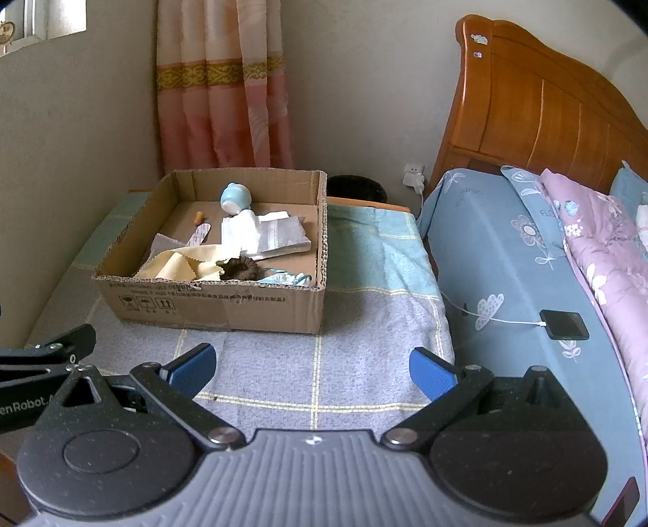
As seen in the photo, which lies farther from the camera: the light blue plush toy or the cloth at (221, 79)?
cloth
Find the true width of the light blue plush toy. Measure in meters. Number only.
0.047
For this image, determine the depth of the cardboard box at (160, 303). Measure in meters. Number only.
0.289
